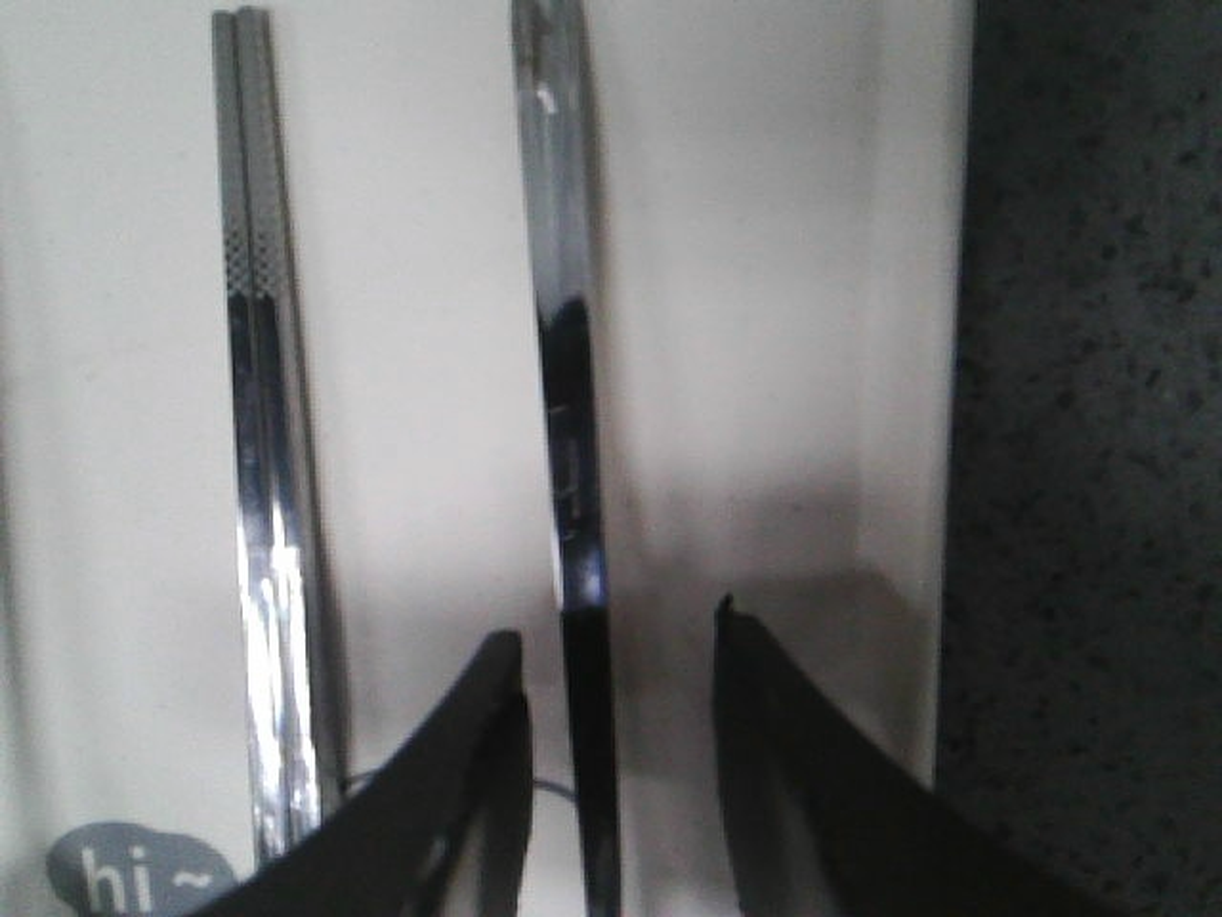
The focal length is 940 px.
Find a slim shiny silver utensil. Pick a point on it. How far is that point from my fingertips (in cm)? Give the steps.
Where the fingertips would meet: pixel (629, 694), depth ≈ 11.7 cm
Slim shiny silver utensil: pixel (291, 698), depth ≈ 14.0 cm
Forward = object depth - fingertip depth = 14.0 - 11.7 = 2.3 cm
Right of the fingertips ≈ -4.9 cm
Down from the fingertips ≈ 0.7 cm
Straight-line distance = √(forward² + right² + down²) = √(2.3² + (-4.9)² + 0.7²) = 5.5 cm
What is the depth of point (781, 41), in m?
0.125
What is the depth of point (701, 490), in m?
0.129
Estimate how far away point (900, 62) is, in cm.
12.1
